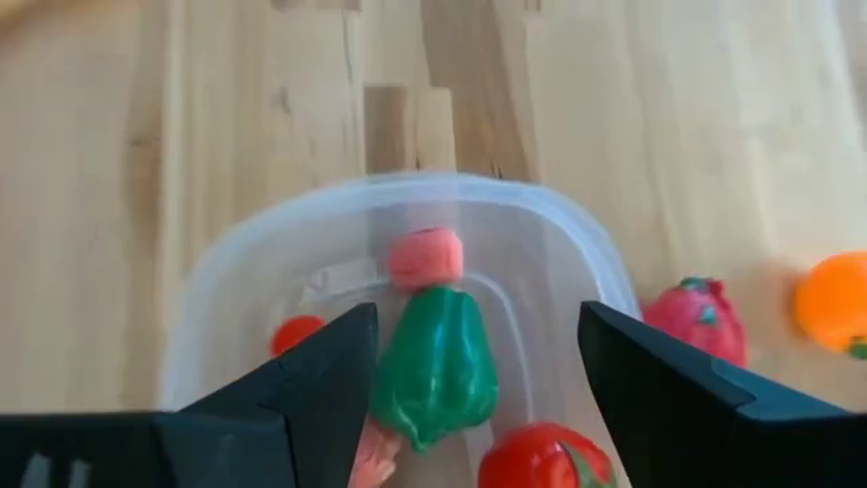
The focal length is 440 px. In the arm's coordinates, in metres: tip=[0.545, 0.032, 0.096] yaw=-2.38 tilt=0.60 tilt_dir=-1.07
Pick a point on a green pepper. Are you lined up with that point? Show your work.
Green pepper: at (434, 358)
Spot straight below the gripper: (444, 328)
Offset right in the image: about -0.004 m
Offset up in the image: about -0.011 m
Image right, in the arm's axes = (cos(yaw), sin(yaw)) = (cos(-2.38), sin(-2.38)) = (-0.724, -0.690)
Image up, in the arm's axes = (-sin(yaw), cos(yaw)) = (0.690, -0.724)
Move = offset right * image right + offset up * image up = -0.004 * (-0.724, -0.690) + (-0.011) * (0.690, -0.724) = (-0.005, 0.011) m
New position = tip + move = (0.545, 0.032) + (-0.005, 0.011) = (0.540, 0.043) m
Length of the move = sqrt((-0.005)^2 + 0.011^2) = 0.012 m
Lined up (within 0.02 m)? 0.012 < 0.02, so yes
